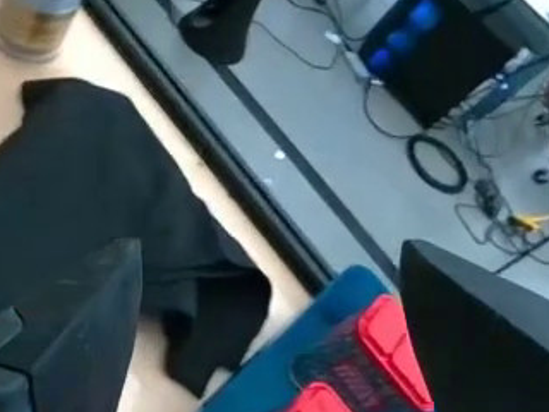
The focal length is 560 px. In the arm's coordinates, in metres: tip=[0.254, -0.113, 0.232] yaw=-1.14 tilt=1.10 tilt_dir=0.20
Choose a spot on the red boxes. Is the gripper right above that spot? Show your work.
Red boxes: at (326, 393)
Where the gripper would land: below the picture
Offset right in the picture ≈ 0.131 m
Offset up in the picture ≈ 0.041 m
Picture right, in the arm's axes = (cos(yaw), sin(yaw)) = (cos(-1.14), sin(-1.14)) = (0.418, -0.909)
Picture up, in the arm's axes = (-sin(yaw), cos(yaw)) = (0.909, 0.418)
Move = offset right × picture right + offset up × picture up = 0.131 × (0.418, -0.909) + 0.041 × (0.909, 0.418) = (0.092, -0.102) m
Goal = tip + move = (0.254, -0.113) + (0.092, -0.102) = (0.346, -0.215) m
Length of the move = √(0.092² + (-0.102)²) = 0.137 m
Lined up (within 0.02 m)? 0.137 ≥ 0.02, so no
